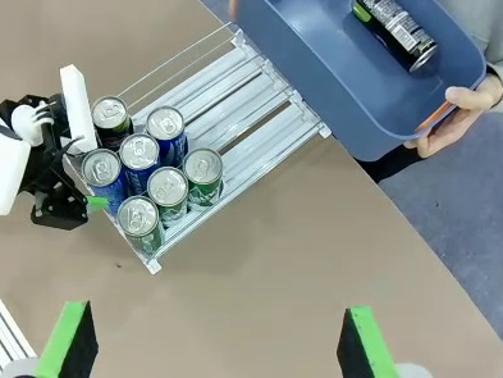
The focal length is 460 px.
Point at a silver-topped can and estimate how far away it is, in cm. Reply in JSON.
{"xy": [168, 182], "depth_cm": 57.8}
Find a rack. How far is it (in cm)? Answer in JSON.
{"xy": [242, 112], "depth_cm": 76.4}
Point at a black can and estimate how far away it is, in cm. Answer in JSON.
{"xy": [391, 22], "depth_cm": 54.1}
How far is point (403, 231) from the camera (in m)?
0.714
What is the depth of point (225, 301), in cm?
67.1
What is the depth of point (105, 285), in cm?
67.5
